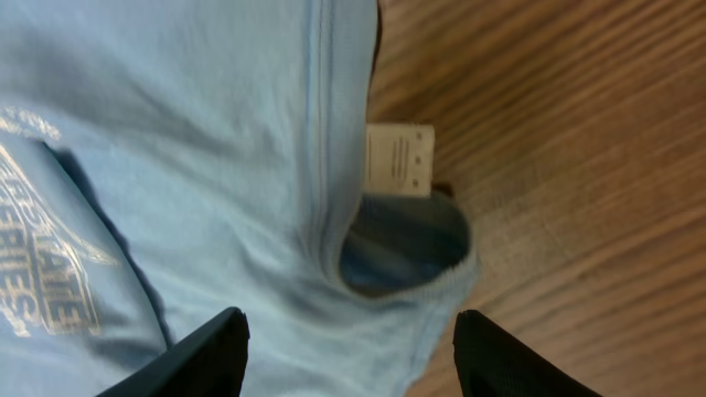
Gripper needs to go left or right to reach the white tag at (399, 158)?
Right
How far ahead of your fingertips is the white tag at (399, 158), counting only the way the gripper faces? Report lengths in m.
0.059 m
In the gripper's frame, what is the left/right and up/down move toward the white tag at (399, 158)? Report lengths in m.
0.019 m to the right / 0.028 m up
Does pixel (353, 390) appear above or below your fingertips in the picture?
Below
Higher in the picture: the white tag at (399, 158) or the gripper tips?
The white tag at (399, 158)
